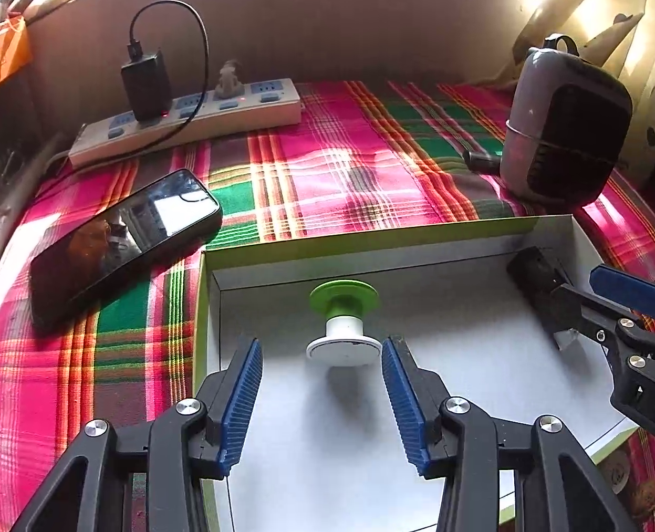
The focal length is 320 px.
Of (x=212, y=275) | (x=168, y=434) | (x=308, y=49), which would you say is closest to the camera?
(x=168, y=434)

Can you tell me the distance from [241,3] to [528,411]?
0.506 meters

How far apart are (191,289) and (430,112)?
0.323m

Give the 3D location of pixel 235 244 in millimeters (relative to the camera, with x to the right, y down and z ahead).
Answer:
(-59, -14, 201)

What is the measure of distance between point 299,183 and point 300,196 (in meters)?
0.016

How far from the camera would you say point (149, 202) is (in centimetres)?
21.2

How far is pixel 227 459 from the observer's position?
0.067 metres

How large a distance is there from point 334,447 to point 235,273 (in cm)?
10.0

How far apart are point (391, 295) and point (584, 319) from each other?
10.5cm

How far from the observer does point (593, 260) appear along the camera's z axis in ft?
0.532

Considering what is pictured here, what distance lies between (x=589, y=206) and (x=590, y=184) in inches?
2.36

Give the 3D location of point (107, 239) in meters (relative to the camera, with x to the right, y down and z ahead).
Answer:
(-0.155, -0.018, 0.190)

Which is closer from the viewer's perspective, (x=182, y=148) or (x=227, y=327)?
(x=227, y=327)

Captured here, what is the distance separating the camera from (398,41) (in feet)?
1.274

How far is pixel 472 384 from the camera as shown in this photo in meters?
0.148

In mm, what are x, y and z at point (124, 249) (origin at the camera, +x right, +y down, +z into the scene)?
(-135, -10, 185)

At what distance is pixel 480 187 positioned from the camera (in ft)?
0.810

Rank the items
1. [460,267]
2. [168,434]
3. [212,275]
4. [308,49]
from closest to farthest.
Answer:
[168,434], [212,275], [460,267], [308,49]

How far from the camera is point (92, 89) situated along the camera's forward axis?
0.327 m

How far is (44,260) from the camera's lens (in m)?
0.177

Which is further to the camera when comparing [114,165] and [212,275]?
[114,165]

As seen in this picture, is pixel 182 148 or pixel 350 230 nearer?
pixel 350 230

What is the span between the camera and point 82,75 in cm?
30.5
